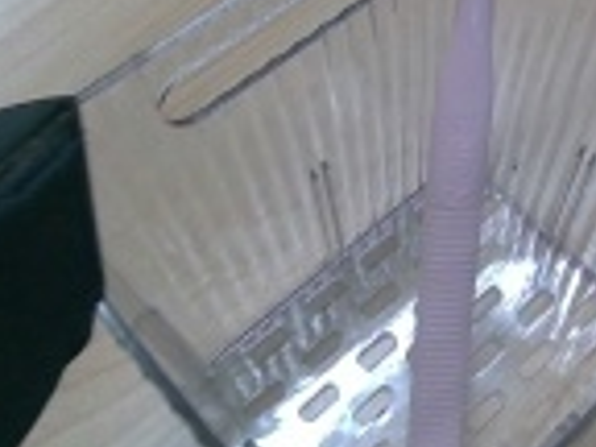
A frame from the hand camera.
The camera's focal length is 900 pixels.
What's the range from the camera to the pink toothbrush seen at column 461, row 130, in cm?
18 cm.
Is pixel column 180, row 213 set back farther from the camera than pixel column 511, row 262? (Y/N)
N.
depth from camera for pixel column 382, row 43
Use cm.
19 cm.
